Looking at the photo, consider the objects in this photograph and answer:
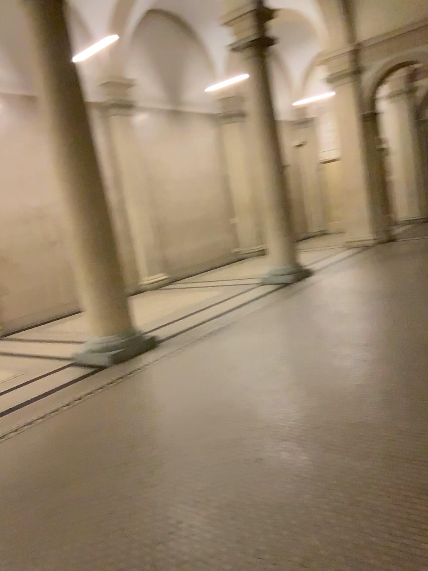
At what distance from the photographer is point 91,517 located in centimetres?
243

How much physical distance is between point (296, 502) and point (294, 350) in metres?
2.34

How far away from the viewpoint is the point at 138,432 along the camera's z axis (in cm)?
334

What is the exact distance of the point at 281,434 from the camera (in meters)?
2.93

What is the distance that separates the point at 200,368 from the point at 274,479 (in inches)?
85.0

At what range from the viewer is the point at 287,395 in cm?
353

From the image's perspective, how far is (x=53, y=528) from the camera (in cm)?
239

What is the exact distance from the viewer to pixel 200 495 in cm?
245

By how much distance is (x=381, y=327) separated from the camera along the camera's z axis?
15.3 ft

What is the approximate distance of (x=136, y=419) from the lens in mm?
3598

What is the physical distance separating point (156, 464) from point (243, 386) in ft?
4.01

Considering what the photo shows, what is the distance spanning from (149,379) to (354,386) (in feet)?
6.43

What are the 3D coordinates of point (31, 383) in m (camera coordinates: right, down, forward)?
(-1.88, 1.08, 4.89)

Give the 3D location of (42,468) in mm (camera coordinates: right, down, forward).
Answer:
(-1101, 1220, 3061)

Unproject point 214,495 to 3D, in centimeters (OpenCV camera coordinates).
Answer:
(1, 110, 243)

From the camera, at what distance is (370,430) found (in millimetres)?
2789
